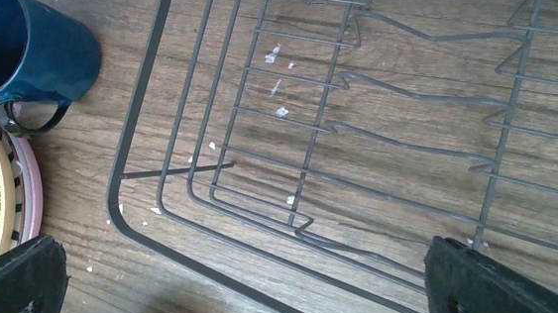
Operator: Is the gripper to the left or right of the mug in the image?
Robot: Right
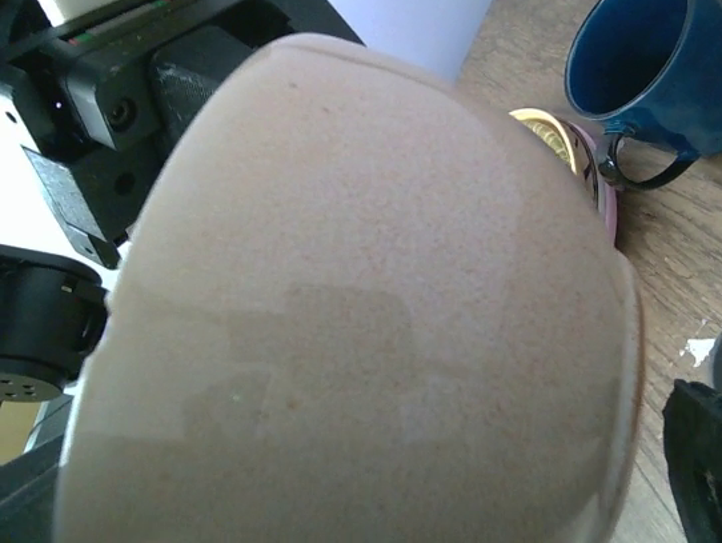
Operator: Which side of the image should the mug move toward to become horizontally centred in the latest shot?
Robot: Left
